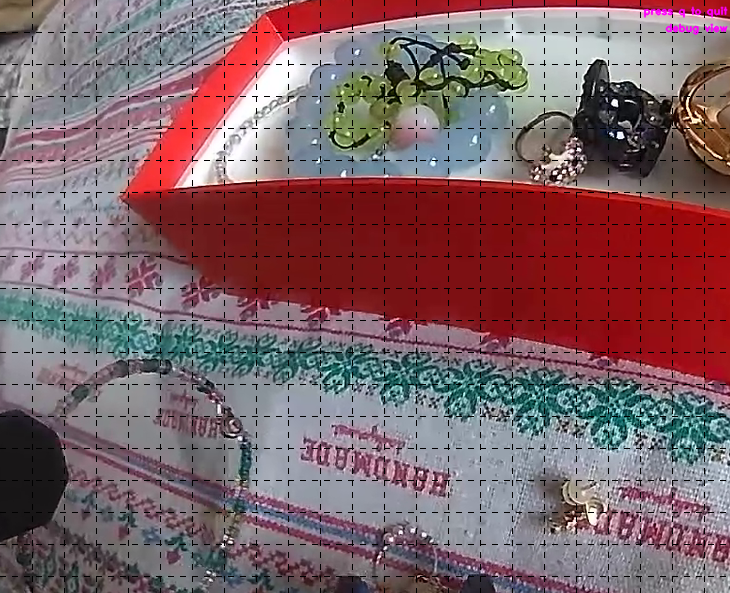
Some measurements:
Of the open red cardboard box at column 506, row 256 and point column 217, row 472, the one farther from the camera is point column 217, row 472.
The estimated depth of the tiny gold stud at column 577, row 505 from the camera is 110 millimetres.
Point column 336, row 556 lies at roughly 130 millimetres from the camera.
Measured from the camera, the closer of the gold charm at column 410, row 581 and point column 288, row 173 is the gold charm at column 410, row 581.
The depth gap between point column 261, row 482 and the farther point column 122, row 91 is 203 millimetres.
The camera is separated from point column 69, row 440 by 189 millimetres.
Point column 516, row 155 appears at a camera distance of 131 millimetres.
